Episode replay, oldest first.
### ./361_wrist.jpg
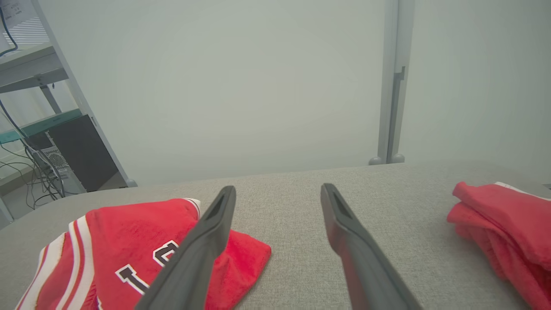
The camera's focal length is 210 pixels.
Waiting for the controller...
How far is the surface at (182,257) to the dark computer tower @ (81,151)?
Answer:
Approximately 55.3 inches.
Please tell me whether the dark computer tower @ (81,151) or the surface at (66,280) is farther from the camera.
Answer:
The dark computer tower @ (81,151).
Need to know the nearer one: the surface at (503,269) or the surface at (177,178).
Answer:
The surface at (503,269).
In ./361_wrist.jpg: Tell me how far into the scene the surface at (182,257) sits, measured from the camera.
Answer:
Approximately 2.6 inches.
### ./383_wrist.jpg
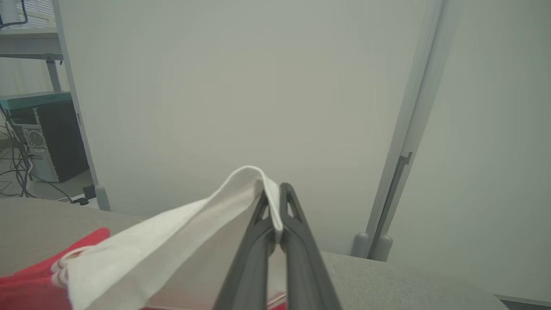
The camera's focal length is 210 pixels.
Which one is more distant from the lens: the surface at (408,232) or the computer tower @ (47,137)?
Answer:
The computer tower @ (47,137).
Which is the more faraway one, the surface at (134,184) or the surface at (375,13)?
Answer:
The surface at (134,184).
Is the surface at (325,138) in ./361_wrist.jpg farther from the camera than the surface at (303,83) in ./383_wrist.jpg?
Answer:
Yes.
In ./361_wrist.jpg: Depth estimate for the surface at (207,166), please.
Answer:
Approximately 29.2 inches.
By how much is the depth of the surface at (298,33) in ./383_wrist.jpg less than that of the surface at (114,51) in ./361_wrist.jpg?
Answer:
4.3 inches.
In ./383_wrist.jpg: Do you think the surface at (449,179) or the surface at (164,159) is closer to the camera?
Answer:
The surface at (449,179).
